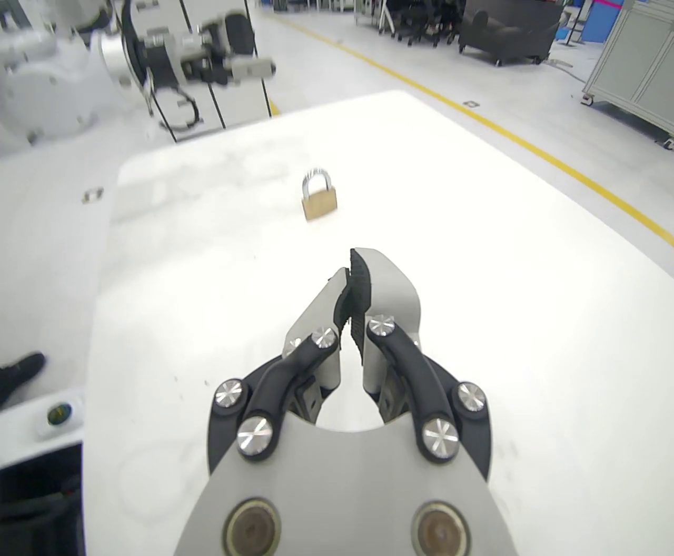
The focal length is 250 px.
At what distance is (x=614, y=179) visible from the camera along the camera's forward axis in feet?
4.648

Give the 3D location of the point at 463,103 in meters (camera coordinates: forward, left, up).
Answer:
(2.119, -1.030, 1.357)

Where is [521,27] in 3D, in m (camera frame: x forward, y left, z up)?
(2.402, -1.815, 2.394)

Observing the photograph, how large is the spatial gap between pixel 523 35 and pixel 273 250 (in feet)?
12.348

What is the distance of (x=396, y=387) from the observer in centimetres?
7.7

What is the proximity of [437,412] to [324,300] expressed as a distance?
0.061 metres

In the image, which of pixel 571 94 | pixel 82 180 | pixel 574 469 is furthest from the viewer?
pixel 571 94

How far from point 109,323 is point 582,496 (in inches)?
16.73

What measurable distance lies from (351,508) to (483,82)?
3.272m

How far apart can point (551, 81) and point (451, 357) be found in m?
3.530

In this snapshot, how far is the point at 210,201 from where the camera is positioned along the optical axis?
369 mm

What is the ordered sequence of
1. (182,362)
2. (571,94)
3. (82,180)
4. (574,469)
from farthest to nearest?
(571,94) > (82,180) > (182,362) > (574,469)

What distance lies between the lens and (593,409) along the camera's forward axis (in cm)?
17.7

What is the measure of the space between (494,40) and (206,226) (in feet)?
12.147

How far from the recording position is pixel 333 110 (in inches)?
21.05

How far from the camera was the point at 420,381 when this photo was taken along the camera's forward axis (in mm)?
69

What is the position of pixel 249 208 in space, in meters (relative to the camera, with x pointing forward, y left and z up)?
(0.352, 0.128, 0.078)

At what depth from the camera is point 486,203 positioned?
1.073 ft

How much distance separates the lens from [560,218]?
30.4 cm

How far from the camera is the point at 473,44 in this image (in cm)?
279.8

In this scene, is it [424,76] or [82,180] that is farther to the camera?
[424,76]

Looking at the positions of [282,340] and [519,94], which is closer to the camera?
[282,340]

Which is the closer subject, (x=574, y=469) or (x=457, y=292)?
(x=574, y=469)
